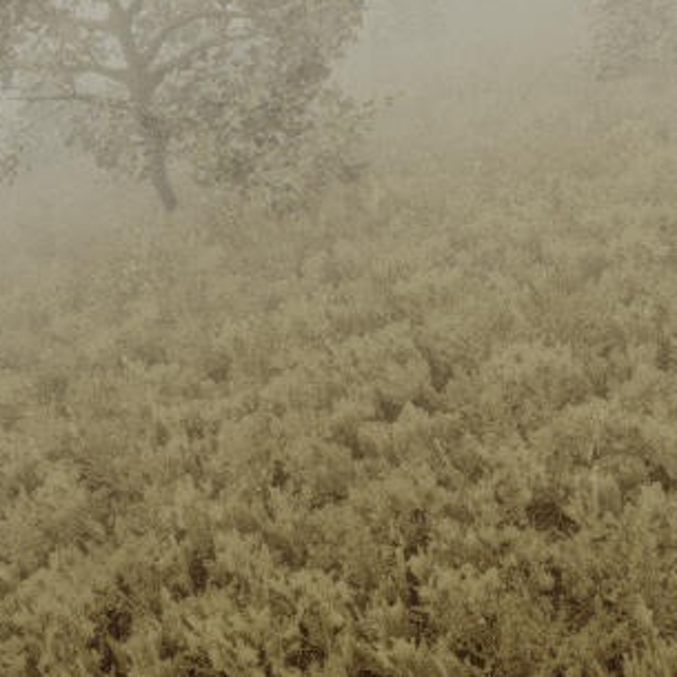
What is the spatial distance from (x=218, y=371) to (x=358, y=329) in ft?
5.39

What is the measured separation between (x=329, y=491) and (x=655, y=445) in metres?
2.28

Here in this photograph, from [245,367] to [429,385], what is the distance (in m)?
1.82

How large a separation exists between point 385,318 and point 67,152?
56.0ft

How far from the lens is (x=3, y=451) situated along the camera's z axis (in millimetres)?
6955

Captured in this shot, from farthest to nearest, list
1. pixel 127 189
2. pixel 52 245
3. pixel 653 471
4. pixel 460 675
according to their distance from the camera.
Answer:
pixel 127 189 → pixel 52 245 → pixel 653 471 → pixel 460 675

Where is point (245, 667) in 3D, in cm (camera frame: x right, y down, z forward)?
(-56, 185, 411)

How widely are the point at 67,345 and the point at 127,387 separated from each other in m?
1.98

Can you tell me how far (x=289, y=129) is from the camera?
9.73 metres

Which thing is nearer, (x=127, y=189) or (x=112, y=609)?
(x=112, y=609)

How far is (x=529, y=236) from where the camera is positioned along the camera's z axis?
870 centimetres

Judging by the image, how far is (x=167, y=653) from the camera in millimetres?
4735

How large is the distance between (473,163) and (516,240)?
10.2 feet

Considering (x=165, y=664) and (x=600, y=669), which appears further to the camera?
(x=165, y=664)

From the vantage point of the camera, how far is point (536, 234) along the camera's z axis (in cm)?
830

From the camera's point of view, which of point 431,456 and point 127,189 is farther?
point 127,189

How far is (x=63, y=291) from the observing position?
11000 millimetres

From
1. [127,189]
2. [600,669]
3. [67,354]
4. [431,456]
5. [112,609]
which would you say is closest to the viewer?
[600,669]

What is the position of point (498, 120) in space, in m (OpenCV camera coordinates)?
(2.72, -3.91, 13.24)

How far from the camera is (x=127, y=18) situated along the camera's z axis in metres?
11.3

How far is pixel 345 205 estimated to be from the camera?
11610 millimetres

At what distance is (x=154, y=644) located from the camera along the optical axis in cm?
461

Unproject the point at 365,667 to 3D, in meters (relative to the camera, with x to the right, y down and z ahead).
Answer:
(0.11, 1.92, 4.43)
